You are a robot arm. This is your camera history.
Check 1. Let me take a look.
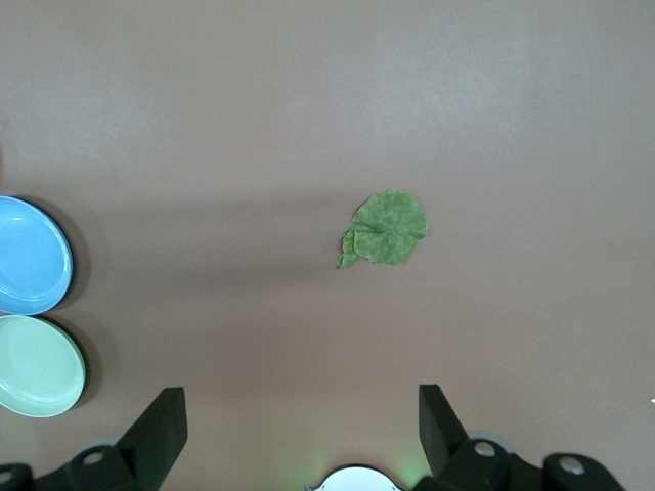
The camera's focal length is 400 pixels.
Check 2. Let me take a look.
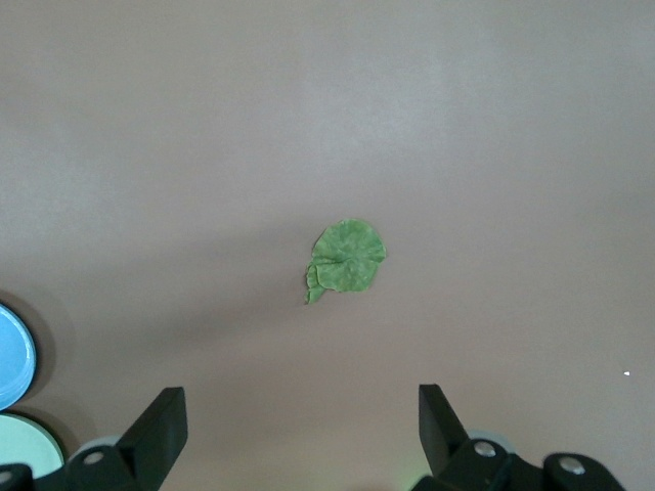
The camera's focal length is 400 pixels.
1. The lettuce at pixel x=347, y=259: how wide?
12.1 cm.
